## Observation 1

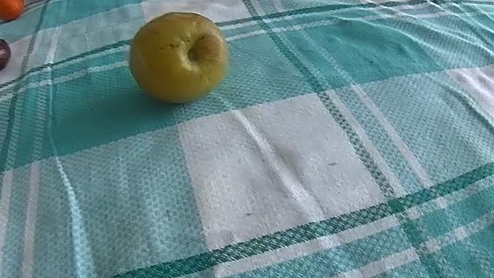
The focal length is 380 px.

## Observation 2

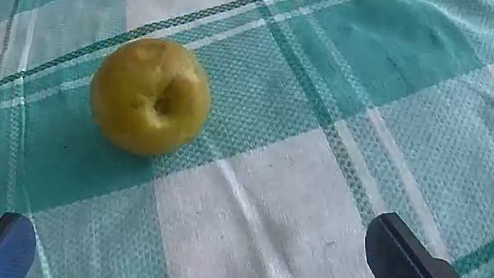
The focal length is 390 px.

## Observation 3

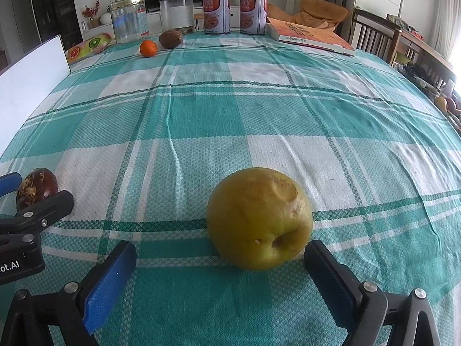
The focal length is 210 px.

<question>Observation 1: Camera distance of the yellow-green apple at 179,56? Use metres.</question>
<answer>0.167 meters.</answer>
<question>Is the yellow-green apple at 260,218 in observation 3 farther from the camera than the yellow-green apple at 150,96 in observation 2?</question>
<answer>No.</answer>
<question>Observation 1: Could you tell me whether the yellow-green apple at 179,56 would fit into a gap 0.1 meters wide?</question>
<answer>Yes.</answer>
